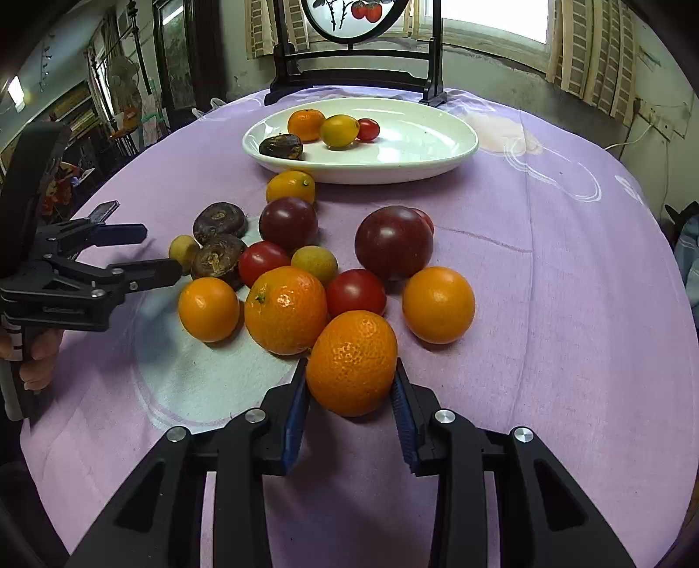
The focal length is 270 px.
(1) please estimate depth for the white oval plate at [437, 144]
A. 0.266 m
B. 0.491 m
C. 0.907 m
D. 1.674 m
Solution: A.
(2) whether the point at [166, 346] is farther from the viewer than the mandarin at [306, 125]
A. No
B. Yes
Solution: A.
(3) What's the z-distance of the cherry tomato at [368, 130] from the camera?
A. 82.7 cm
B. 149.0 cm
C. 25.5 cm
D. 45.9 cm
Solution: C.
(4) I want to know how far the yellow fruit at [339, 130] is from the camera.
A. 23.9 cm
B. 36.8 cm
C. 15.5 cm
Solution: A.
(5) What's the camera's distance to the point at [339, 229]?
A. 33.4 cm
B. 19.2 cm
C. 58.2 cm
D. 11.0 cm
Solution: B.
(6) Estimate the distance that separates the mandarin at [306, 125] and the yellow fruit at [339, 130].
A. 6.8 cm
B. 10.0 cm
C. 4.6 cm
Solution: C.
